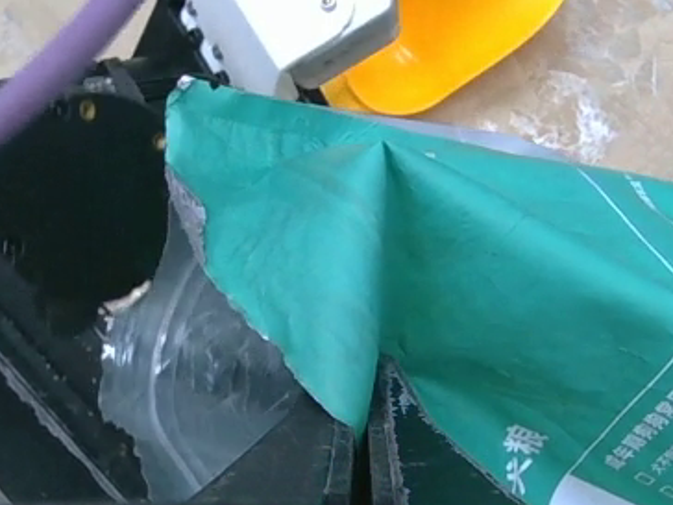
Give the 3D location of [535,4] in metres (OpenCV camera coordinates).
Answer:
(0.096, -0.119, 0.385)

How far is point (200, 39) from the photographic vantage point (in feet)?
0.928

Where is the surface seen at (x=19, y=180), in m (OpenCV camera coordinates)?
(-0.077, -0.017, 0.198)

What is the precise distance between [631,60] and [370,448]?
346 millimetres

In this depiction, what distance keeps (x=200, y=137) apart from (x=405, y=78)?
0.258m

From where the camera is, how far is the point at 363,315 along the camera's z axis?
0.378 feet

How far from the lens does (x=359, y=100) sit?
1.310 feet

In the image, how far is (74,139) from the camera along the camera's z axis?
0.672 ft

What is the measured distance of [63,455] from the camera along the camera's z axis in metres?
0.436

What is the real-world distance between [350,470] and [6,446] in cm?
40.4

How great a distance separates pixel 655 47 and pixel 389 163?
307 millimetres

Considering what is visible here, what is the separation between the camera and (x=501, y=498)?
85 mm

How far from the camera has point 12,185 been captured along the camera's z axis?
0.197m

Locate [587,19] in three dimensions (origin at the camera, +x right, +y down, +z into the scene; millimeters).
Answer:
(126, -117, 402)

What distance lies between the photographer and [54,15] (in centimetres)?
48.2

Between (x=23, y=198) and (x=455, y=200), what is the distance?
0.113m

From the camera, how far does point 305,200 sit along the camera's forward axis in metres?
0.128
